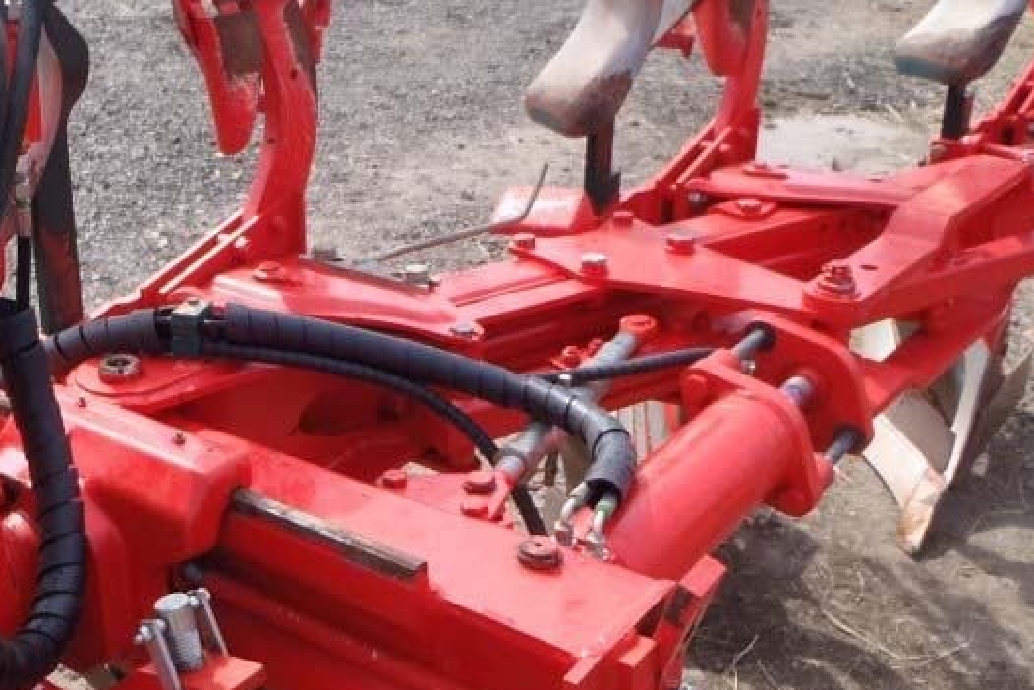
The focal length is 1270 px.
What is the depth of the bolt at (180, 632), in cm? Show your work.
Edges: (170, 593), (198, 669)
Actual span ≈ 8.4 cm
Span in the image = √((198 - 170)² + (669 - 593)²) = 81 px
Depth = focal length · actual span / span in the image = 1270 · 8.4 / 81 = 131.7 cm
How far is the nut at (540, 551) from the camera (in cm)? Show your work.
Edges: (516, 553), (563, 553)
Actual span ≈ 4.7 cm
Span in the image = 563 - 516 = 47 px
Depth = focal length · actual span / span in the image = 1270 · 4.7 / 47 = 127.0 cm
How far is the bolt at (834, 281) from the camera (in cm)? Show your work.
Edges: (813, 281), (855, 281)
Actual span ≈ 5.9 cm
Span in the image = 855 - 813 = 42 px
Depth = focal length · actual span / span in the image = 1270 · 5.9 / 42 = 178.4 cm
